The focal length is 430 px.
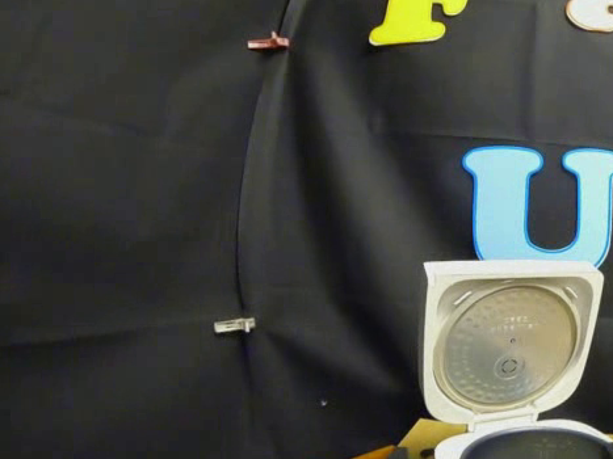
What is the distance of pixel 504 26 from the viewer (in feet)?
2.487

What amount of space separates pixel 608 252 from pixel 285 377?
77.9cm

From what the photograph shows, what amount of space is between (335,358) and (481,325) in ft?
1.712

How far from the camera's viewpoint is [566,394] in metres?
0.460

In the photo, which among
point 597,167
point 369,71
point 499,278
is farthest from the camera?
point 369,71

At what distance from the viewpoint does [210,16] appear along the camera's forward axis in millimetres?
838

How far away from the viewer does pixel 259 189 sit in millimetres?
977

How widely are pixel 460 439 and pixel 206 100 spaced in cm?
85.7

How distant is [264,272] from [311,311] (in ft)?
0.481

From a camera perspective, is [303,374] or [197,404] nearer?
[197,404]

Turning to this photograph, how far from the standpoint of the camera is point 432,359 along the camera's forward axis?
0.453 meters

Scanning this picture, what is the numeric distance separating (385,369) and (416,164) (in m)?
0.508

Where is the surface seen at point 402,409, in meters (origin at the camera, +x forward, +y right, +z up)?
(0.844, 0.184, -0.455)

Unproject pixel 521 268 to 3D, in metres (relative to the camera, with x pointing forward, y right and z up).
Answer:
(0.424, 0.240, -0.049)

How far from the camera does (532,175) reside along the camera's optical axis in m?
0.722

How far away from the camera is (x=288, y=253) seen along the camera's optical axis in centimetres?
95.8

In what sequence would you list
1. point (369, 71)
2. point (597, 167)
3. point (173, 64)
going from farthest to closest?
point (369, 71) → point (173, 64) → point (597, 167)

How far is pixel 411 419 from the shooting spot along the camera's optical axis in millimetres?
832

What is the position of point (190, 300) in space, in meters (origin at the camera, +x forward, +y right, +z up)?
(0.851, -0.251, -0.155)

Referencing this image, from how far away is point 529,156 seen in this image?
725 millimetres

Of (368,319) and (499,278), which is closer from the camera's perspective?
(499,278)

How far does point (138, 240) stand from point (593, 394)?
37.69 inches
